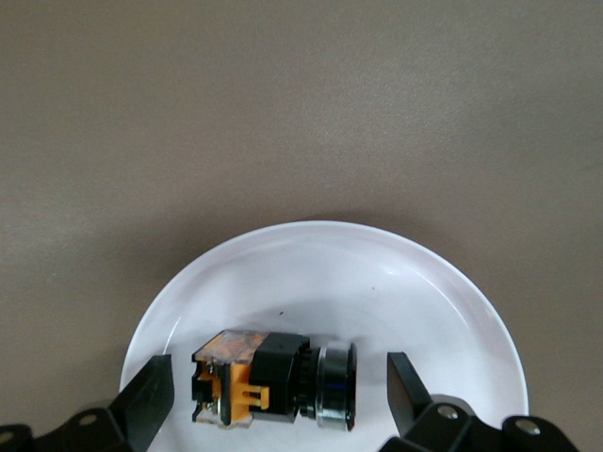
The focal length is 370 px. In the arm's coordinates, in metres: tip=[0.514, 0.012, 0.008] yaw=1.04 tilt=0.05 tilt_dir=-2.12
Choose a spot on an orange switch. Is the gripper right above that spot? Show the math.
Orange switch: at (274, 380)
Spot straight below the gripper: (279, 360)
Gap right in the picture ~ 0.000 m
Gap up in the picture ~ 0.000 m
Picture right, in the arm's axes = (cos(yaw), sin(yaw)) = (cos(1.04), sin(1.04)) = (0.506, 0.862)
Picture up, in the arm's axes = (-sin(yaw), cos(yaw)) = (-0.862, 0.506)
Move = gap right * picture right + gap up * picture up = 0.000 * (0.506, 0.862) + 0.000 * (-0.862, 0.506) = (0.000, 0.000) m
Target = tip + move = (0.514, 0.012) + (0.000, 0.000) = (0.514, 0.012) m
Distance to move = sqrt(0.000**2 + 0.000**2) = 0.000 m
Lined up (within 0.02 m)? 0.000 < 0.02, so yes
